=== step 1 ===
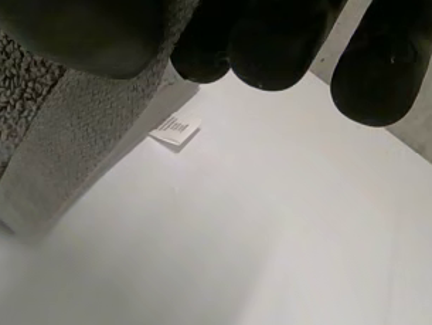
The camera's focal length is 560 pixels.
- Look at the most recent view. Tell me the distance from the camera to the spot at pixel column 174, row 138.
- 14.2 inches.
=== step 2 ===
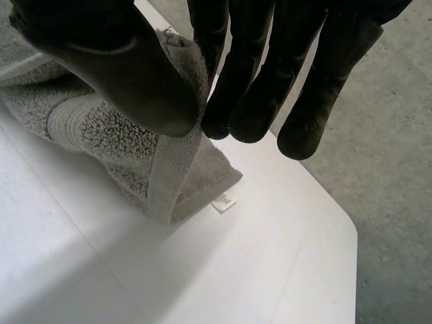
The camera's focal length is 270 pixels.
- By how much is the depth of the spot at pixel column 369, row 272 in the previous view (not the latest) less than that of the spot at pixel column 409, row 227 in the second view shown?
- 8.7 inches.
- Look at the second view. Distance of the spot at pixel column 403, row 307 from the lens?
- 25.6 inches.
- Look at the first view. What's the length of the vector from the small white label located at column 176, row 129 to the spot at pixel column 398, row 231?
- 8.1 inches.
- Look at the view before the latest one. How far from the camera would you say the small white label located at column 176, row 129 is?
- 14.6 inches.
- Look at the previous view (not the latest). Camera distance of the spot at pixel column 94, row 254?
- 9.9 inches.
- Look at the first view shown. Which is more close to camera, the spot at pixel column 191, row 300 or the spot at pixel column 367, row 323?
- The spot at pixel column 191, row 300.
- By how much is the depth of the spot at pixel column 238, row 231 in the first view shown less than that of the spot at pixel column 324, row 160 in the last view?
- 12.9 inches.
